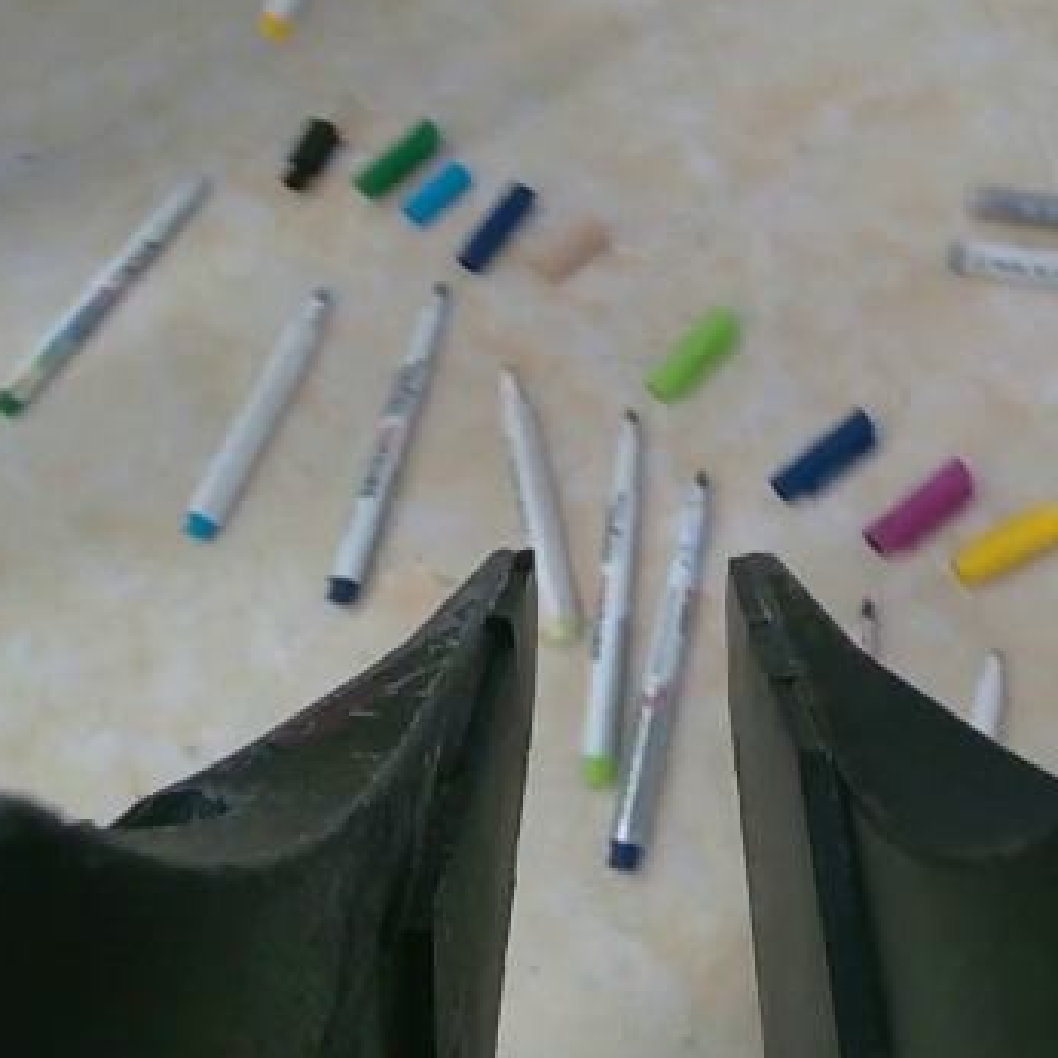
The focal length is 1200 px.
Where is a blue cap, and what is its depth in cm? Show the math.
Pixel: (811, 472)
Opposite edges: (778, 497), (874, 422)
Size in the image = sqrt((874 - 778)^2 + (497 - 422)^2) = 122 px
Real size: about 4.3 cm
Distance = focal length * real size / size in the image = 1200 * 4.3 / 122 = 42.3 cm
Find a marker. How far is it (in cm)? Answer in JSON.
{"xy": [411, 386], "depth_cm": 45.5}
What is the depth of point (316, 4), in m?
0.58
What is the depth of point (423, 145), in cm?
51.2
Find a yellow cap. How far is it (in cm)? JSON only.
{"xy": [1050, 524], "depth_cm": 39.2}
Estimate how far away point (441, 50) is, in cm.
55.1
